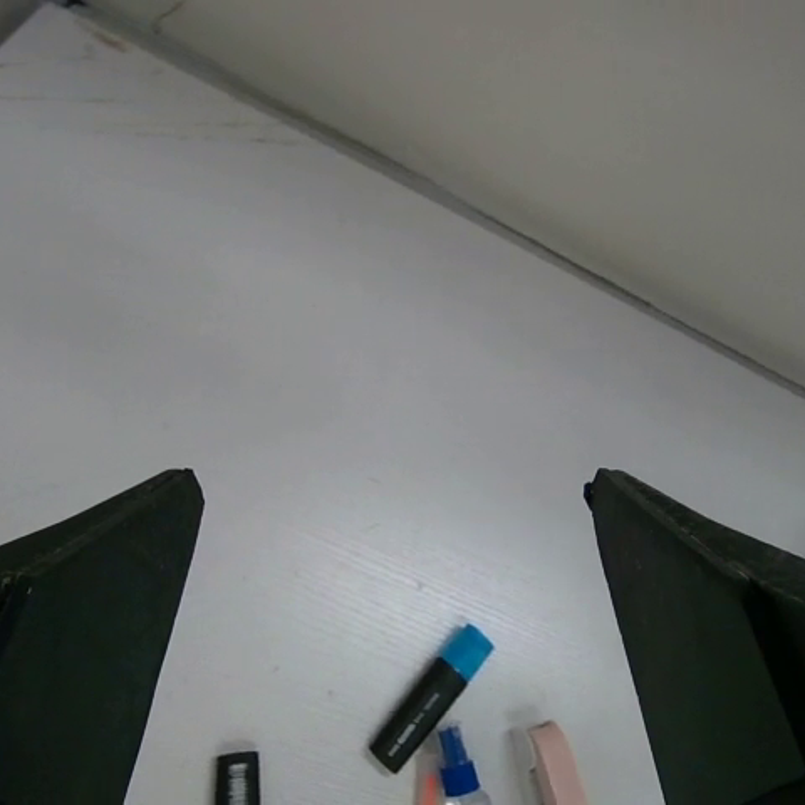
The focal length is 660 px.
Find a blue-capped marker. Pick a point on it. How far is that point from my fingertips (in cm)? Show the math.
Where the fingertips would meet: at (394, 483), depth ≈ 14.9 cm
Blue-capped marker: at (467, 653), depth ≈ 44.6 cm
Ahead = object depth - fingertip depth = 44.6 - 14.9 = 29.7 cm
Right of the fingertips ≈ 3.7 cm
Down from the fingertips ≈ 14.8 cm
Straight-line distance = √(ahead² + right² + down²) = √(29.7² + 3.7² + 14.8²) = 33.4 cm
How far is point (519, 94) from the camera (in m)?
0.521
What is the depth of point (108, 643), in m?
0.107
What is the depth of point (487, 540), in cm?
49.9
